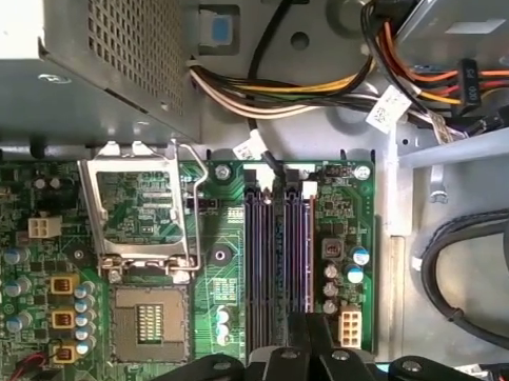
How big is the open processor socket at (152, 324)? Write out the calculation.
True size ≈ 3.9 cm
Edges: (114, 324), (188, 324)
Apparent size = 188 - 114 = 74 px
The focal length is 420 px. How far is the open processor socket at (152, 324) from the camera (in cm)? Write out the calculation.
Distance = focal length · true size / apparent size = 420 · 3.9 / 74 = 22.1 cm
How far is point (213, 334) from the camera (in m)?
0.22
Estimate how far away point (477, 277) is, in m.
0.24
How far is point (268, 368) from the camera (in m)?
0.11
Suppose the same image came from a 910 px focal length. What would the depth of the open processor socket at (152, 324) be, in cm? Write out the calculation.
Distance = focal length · true size / apparent size = 910 · 3.9 / 74 = 48.0 cm
